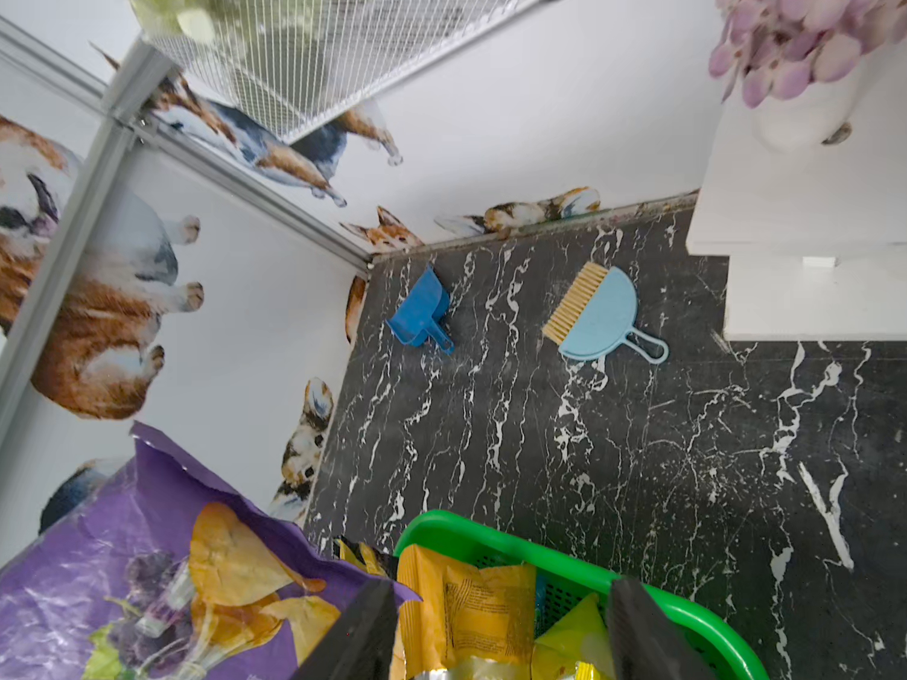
how do i move the hand so it points straight at the purple bag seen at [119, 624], left/right and up/down
Give it in centimetres.
Left: 15.9 centimeters / down: 7.6 centimeters
I need to know whether the green basket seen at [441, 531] is less than 20 centimeters from the hand's fingertips. Write 1 for yes and 0 for no.
0
what's the forward distance to the purple bag from the fingertips along the approach axis
Give it in centimetres.
Roughly 4.1 centimeters
